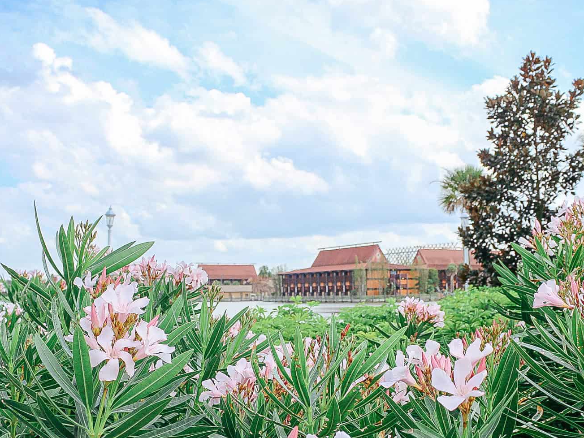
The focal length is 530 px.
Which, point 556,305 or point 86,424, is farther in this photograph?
point 556,305

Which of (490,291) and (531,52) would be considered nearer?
(490,291)

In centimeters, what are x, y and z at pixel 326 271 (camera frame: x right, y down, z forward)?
(304, 466, 4736)

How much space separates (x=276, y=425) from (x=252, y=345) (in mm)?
426

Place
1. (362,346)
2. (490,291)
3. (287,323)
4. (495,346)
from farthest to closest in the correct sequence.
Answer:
(490,291) > (287,323) > (495,346) > (362,346)

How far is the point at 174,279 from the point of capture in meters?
1.71

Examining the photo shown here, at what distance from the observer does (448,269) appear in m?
37.4

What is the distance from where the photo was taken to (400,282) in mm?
41659

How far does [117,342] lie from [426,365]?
448mm

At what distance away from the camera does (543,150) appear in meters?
9.91

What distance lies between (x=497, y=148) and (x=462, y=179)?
15787 millimetres

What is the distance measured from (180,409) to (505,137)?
10.2 metres

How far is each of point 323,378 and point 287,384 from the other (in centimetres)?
9

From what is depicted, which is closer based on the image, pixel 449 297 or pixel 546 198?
pixel 449 297

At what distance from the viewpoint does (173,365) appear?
0.71 metres

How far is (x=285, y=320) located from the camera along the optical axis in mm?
5065

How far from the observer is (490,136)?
10104 millimetres

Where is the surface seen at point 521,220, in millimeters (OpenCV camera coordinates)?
(4129, 27, 9569)

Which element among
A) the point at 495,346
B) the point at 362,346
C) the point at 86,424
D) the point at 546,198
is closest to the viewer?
the point at 86,424

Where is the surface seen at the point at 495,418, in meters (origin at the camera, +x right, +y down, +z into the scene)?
(0.28, 0.28, 0.74)

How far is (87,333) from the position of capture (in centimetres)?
71

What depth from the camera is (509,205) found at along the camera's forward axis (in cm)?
975

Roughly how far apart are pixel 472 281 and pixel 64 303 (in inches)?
383
